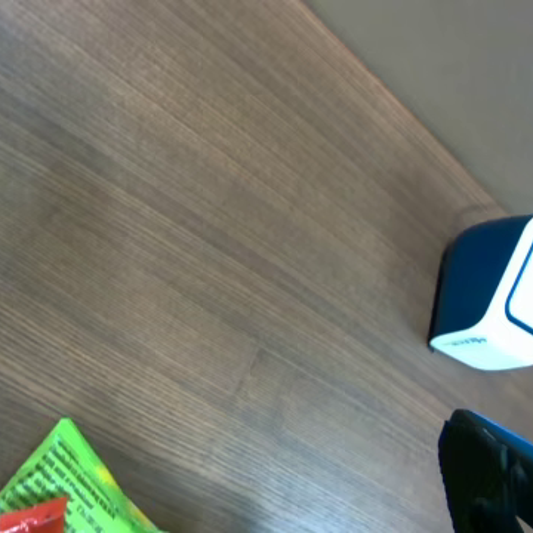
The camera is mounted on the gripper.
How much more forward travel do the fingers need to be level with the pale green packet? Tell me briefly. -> About 0.09 m.
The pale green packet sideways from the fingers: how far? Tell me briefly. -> About 0.07 m left.
